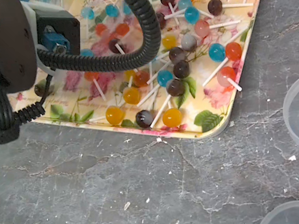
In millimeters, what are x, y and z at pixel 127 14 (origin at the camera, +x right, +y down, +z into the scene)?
(-21, -105, 364)

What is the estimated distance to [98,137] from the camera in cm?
30.0

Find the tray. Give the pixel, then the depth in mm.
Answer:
[76, 112], 330 mm

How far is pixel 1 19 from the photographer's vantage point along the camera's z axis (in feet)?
0.56

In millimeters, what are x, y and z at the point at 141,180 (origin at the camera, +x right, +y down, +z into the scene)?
(-4, 51, 248)

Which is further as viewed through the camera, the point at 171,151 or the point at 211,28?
the point at 211,28

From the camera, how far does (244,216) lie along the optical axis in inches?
7.34

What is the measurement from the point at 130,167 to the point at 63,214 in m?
0.07

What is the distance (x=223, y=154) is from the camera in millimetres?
215

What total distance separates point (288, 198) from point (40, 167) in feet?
0.80

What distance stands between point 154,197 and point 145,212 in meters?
0.01

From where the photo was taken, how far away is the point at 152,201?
232mm

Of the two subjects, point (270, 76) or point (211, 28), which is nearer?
point (270, 76)

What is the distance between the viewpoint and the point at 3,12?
0.572 ft

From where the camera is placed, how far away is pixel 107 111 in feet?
0.95

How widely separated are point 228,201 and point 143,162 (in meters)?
0.08

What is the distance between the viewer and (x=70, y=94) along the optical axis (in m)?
0.35
